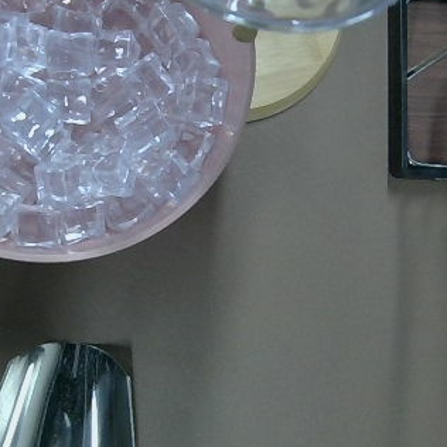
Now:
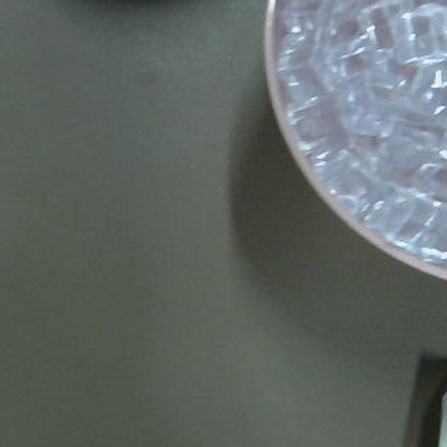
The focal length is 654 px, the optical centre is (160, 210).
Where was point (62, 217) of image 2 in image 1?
out of view
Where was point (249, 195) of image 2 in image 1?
out of view
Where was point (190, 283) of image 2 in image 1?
out of view
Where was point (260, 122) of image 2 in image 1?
out of view
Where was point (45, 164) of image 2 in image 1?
out of view
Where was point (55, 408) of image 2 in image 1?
out of view
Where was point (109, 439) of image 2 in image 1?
out of view
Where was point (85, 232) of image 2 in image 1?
out of view
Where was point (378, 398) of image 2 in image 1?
out of view
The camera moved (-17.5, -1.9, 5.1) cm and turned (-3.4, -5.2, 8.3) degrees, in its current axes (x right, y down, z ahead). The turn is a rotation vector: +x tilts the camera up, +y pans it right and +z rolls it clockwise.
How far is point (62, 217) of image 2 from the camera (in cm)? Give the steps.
Same point in image 1: out of view, so can't triangulate
Depth by eye ≈ 35.5 cm
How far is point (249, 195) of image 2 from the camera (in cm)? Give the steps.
Same point in image 1: out of view, so can't triangulate
Depth by eye ≈ 35.3 cm
